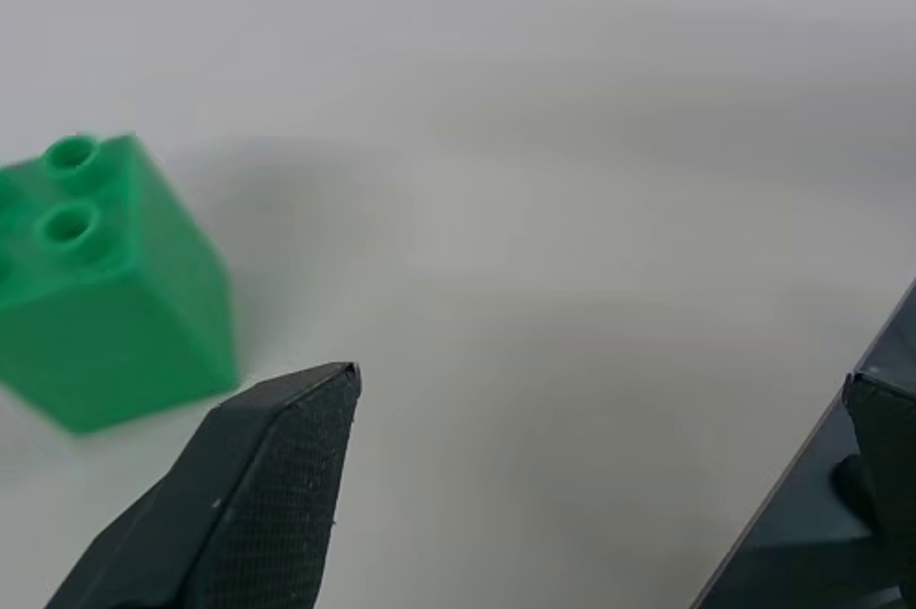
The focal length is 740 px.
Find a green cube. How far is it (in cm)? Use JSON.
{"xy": [84, 285], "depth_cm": 11.7}
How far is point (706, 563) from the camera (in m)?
0.134
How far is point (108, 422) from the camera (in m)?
0.143
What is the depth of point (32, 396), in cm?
13.2
